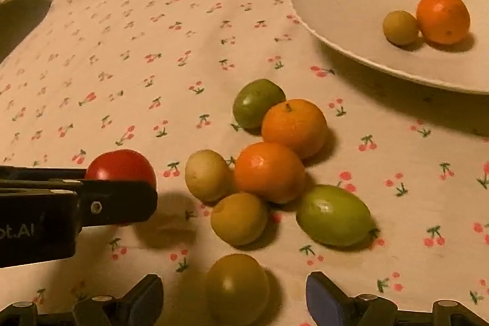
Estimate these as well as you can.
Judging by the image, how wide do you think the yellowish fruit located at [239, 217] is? 2.7 centimeters
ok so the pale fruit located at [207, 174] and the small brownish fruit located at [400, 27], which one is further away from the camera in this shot The small brownish fruit
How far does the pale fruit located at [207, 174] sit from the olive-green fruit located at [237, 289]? 6.6 centimeters
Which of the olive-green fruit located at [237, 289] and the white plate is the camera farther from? The white plate
